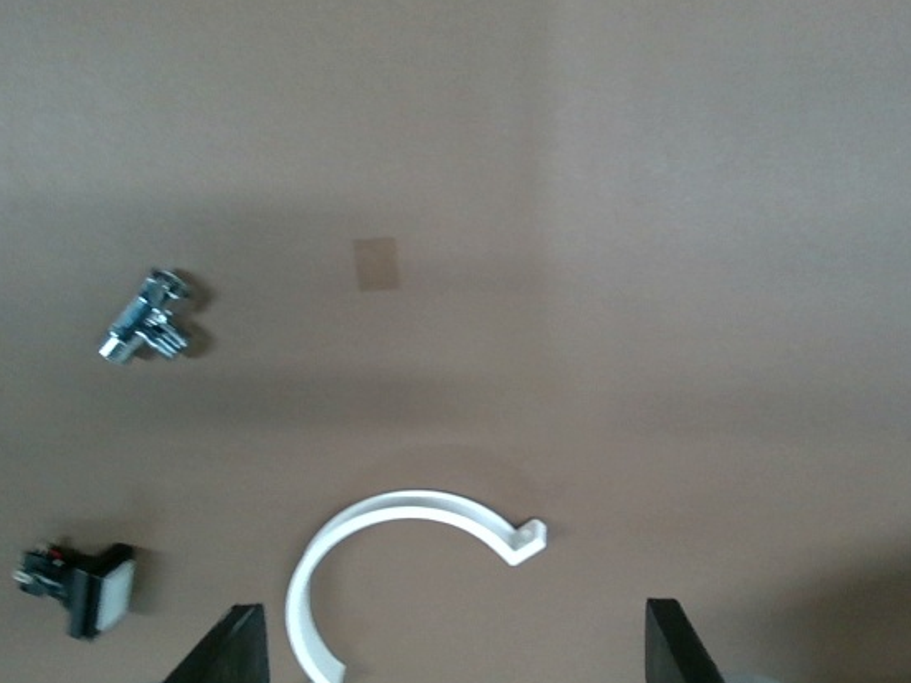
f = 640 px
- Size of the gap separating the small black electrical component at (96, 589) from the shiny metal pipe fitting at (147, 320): 12 centimetres
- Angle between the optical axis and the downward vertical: 13°
